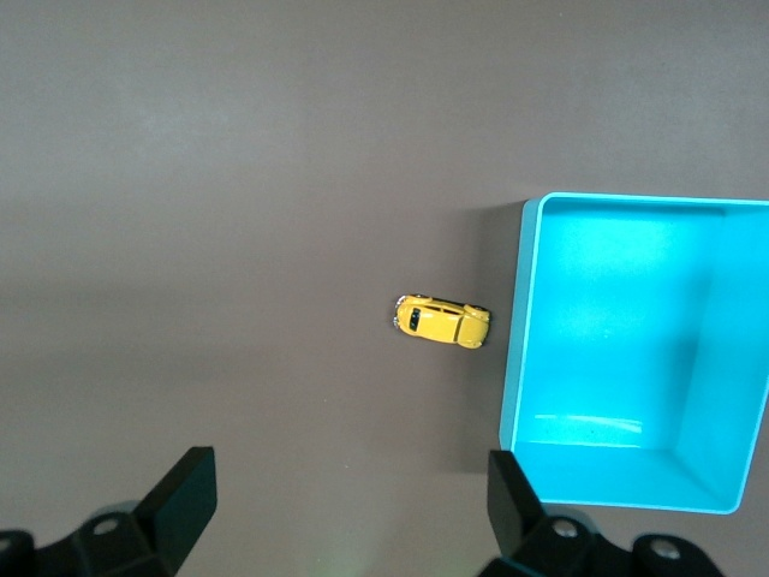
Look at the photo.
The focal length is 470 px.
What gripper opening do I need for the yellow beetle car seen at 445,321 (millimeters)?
45
